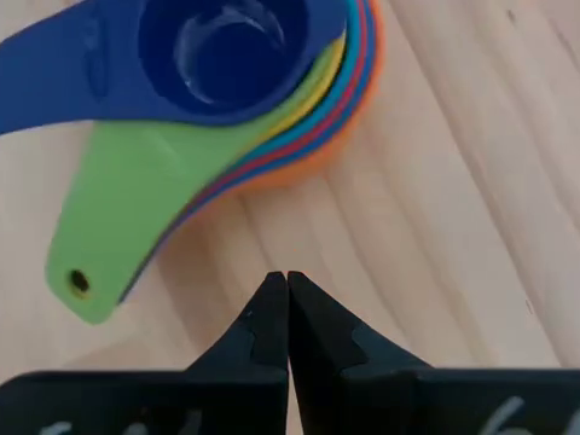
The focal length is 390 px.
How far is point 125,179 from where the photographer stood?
0.11 m

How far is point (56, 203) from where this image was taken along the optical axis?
18.8 cm

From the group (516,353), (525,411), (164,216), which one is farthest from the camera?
(516,353)

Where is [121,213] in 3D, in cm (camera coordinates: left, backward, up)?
(5.1, -11.6, 0.1)

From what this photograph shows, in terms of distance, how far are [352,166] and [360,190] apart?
0.037 feet

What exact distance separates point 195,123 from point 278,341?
0.07 meters

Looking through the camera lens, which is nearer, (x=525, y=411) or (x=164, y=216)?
(x=525, y=411)

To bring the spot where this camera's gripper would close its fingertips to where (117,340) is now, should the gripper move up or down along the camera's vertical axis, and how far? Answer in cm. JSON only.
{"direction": "down", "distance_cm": 4.0}

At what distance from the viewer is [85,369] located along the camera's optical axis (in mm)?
180

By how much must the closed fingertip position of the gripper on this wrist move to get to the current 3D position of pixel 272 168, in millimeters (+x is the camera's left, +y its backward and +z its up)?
(5, -13, 34)

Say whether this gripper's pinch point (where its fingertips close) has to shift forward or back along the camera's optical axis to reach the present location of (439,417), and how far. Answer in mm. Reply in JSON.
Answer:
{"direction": "back", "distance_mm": 71}

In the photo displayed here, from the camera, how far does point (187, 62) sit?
12.0 centimetres

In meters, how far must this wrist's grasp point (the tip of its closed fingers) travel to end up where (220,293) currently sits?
0.08

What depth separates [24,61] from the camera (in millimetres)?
120

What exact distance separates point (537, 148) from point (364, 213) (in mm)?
74

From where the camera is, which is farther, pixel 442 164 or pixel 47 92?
pixel 442 164

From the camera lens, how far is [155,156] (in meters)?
0.11

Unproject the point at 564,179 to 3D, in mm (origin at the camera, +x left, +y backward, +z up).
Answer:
(-111, -170, 15)

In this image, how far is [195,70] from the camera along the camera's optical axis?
0.395 ft

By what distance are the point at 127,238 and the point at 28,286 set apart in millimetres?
111

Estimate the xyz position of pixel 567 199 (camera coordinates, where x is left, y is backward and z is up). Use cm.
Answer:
(-11.1, -17.0, 0.7)

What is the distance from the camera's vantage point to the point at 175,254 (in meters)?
0.18

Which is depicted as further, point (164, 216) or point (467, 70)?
point (467, 70)

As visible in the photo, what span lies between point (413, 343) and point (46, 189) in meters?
0.19

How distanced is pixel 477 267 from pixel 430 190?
37 millimetres

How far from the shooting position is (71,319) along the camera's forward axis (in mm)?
183

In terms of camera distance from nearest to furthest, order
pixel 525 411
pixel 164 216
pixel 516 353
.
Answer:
1. pixel 525 411
2. pixel 164 216
3. pixel 516 353
